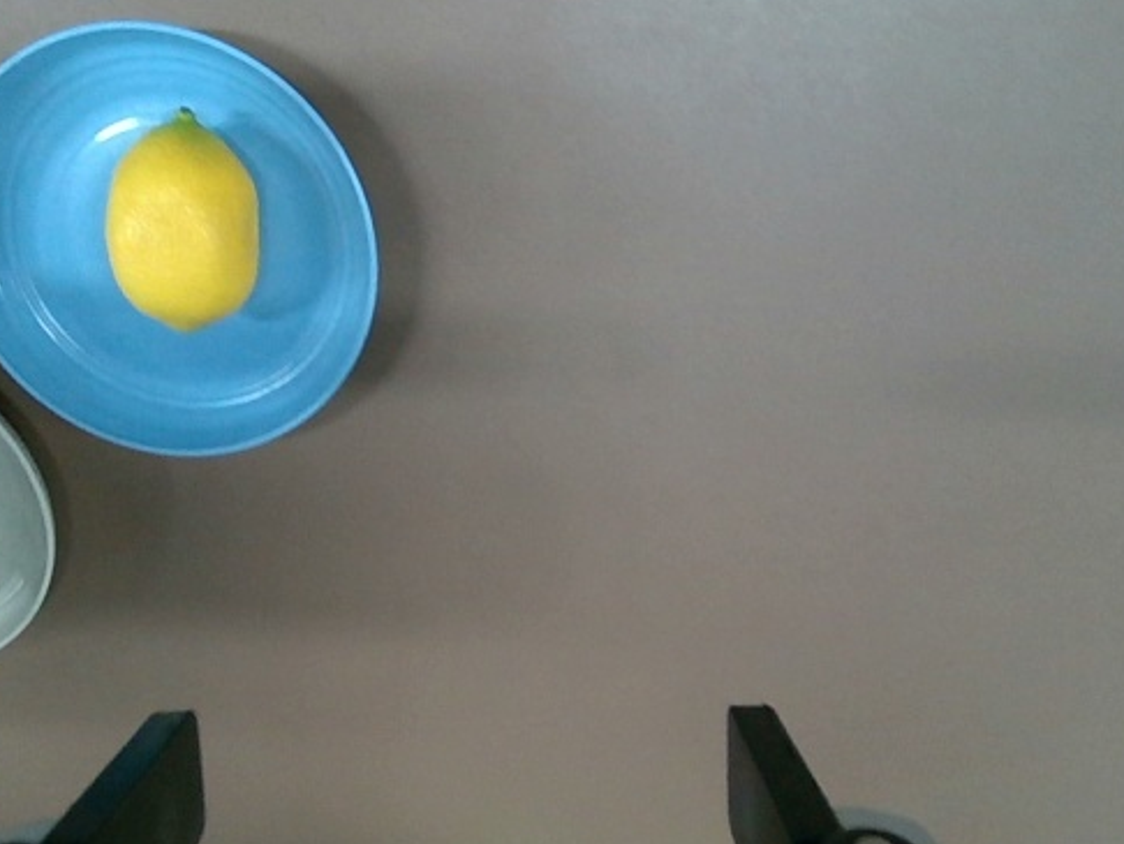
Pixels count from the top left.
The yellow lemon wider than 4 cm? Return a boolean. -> True
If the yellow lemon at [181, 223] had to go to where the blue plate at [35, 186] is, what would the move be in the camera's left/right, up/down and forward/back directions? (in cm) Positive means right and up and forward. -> (-8.5, 2.6, 4.8)
